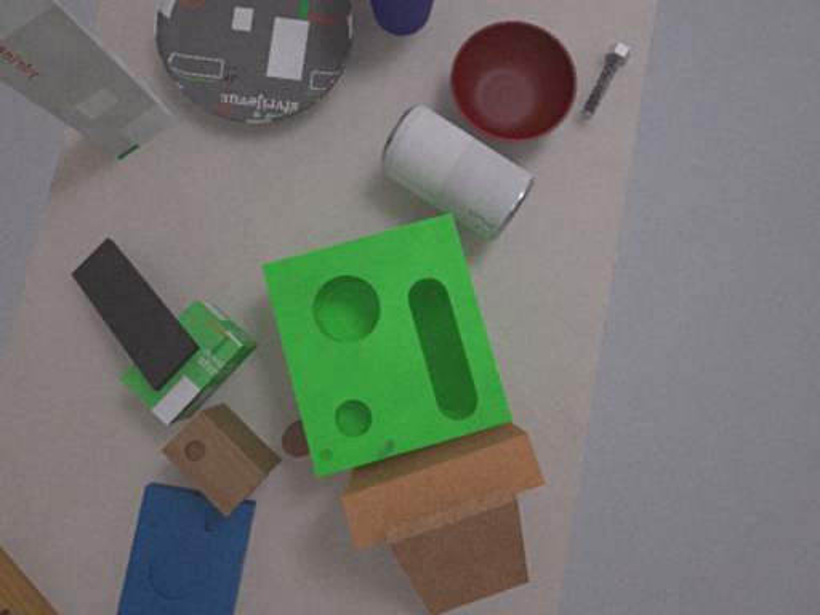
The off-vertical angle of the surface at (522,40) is 34 degrees.
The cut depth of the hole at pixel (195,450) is 0.008 m.
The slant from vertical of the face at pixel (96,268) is 69 degrees.
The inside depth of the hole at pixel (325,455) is 0.005 m.
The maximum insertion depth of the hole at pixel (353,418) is 0.021 m.
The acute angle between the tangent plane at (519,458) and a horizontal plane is 0 degrees.
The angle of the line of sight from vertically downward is 5 degrees.
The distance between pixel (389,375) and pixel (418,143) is 0.188 m.
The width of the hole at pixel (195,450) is 0.017 m.
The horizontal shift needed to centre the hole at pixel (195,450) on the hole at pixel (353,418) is 0.129 m.
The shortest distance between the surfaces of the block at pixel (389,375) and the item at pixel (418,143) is 0.008 m.
